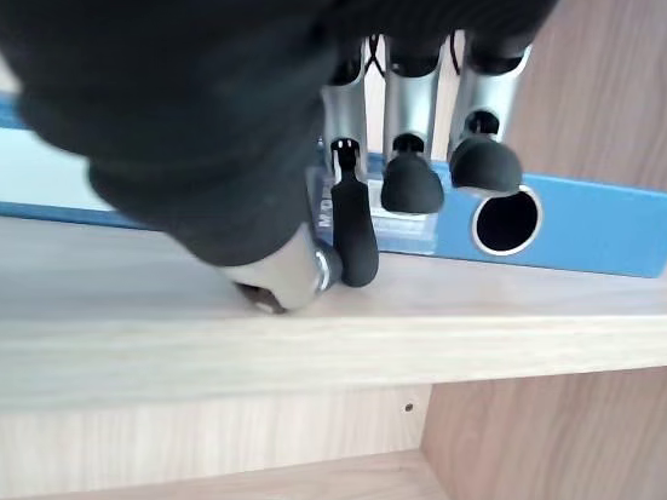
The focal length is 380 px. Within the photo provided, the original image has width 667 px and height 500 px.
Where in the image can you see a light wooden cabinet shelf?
(318,337)

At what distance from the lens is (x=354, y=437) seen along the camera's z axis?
399 millimetres

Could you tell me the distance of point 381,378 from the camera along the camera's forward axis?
0.358ft

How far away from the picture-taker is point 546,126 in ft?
1.156

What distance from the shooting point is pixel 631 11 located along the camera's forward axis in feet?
0.947

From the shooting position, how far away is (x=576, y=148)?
1.056 feet

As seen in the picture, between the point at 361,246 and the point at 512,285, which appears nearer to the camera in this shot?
the point at 361,246

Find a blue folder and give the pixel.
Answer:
[596,222]

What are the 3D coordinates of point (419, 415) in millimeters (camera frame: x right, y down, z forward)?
(94, 182, 419)

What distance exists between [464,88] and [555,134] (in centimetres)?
27.2

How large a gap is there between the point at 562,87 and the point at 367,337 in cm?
34.5

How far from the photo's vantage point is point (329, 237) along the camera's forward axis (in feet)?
0.493

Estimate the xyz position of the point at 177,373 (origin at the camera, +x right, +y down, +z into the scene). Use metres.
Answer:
(-0.038, 0.030, 0.092)

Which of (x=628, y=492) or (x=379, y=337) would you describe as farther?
(x=628, y=492)

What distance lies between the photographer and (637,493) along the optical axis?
220 mm

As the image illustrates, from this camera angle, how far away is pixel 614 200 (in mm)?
165

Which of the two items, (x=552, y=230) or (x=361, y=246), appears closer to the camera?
(x=361, y=246)

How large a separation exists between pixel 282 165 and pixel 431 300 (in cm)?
7.4

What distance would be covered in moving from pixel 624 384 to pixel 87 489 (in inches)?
16.25
